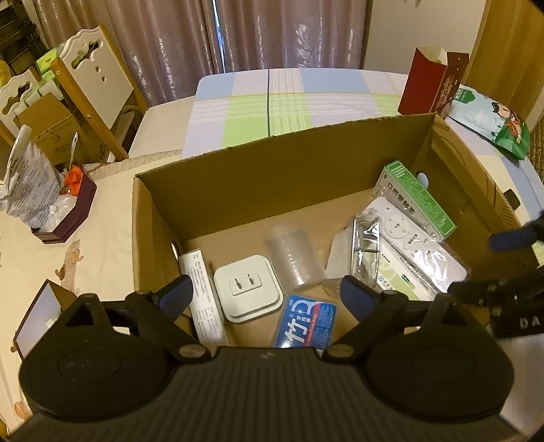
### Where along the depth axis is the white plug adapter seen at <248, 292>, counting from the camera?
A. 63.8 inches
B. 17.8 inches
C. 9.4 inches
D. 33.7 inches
C.

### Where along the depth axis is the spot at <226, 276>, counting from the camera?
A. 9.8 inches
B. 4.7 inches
A.

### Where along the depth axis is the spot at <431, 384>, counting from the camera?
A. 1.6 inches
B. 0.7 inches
A.

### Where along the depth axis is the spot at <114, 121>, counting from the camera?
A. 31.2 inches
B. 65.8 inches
A.

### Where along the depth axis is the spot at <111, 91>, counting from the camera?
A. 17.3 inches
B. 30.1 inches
B.

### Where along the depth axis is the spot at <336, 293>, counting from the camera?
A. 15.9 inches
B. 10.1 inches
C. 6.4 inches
B.

